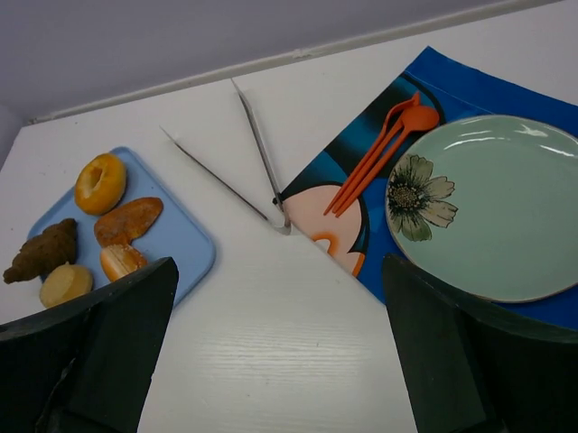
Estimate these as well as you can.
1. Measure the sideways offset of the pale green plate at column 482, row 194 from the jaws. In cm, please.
19.8 centimetres to the right, approximately.
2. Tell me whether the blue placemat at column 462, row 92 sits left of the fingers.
No
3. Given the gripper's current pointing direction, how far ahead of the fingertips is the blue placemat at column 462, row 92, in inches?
Roughly 11.7 inches.
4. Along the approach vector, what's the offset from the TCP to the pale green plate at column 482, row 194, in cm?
Close to 16.5 centimetres.
